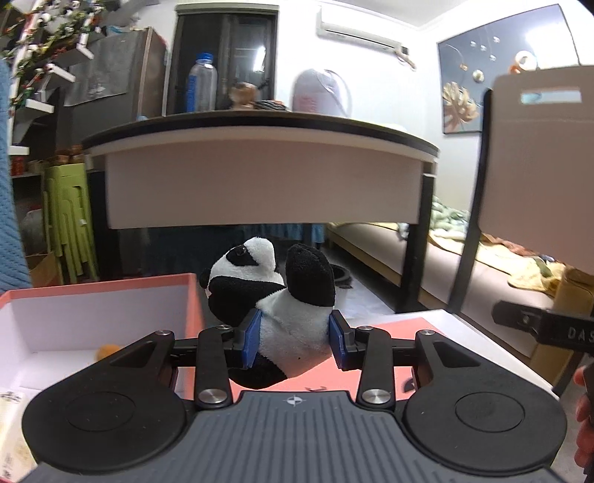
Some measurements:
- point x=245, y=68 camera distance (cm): 207
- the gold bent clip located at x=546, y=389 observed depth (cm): No gold bent clip in this image.
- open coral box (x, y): x=111, y=319
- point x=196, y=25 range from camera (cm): 178
